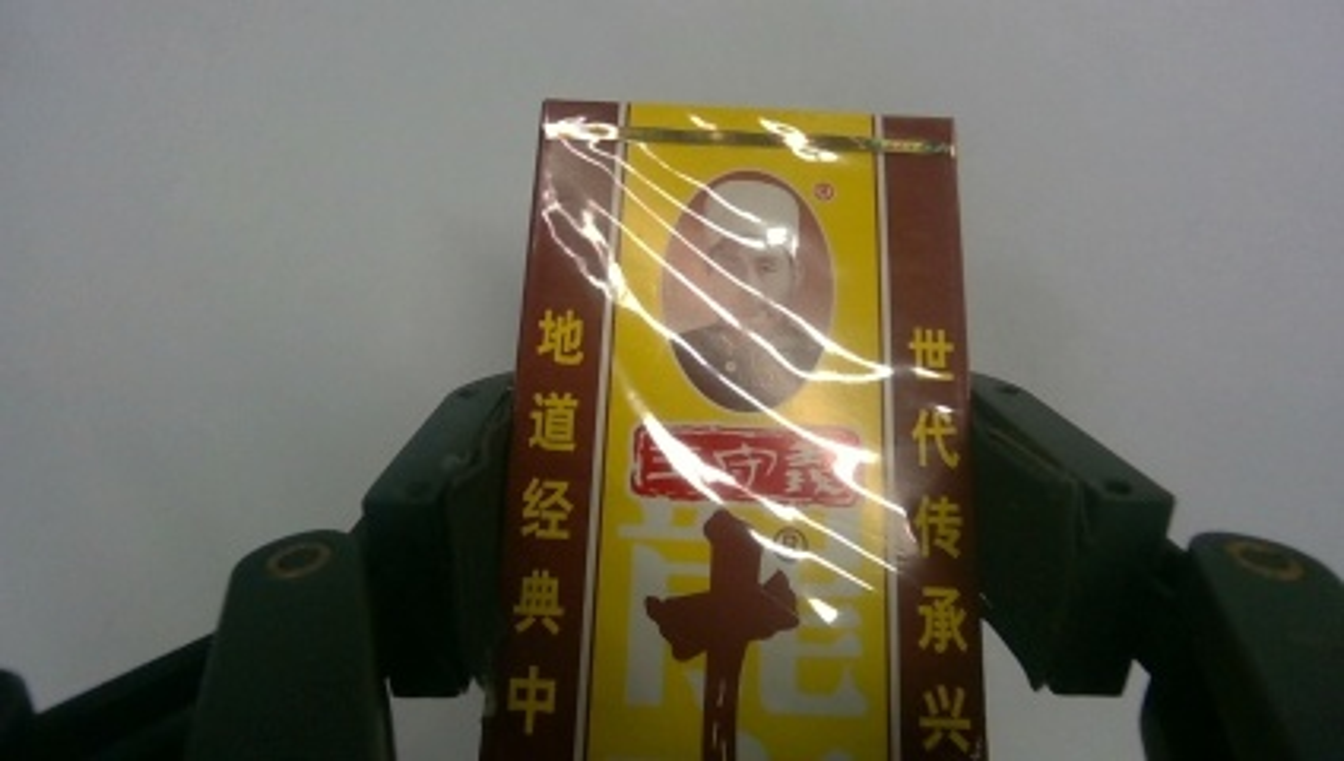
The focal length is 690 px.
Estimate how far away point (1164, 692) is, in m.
0.066
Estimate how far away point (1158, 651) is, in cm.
6.6
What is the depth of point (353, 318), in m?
0.155
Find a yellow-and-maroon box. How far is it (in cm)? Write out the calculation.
Position in the image: (740, 578)
Edges: (515, 431), (965, 431)
Apparent size = 965 − 515 = 450 px
True size ≈ 5.5 cm
Distance from the camera = focal length × true size / apparent size = 690 × 5.5 / 450 = 8.4 cm
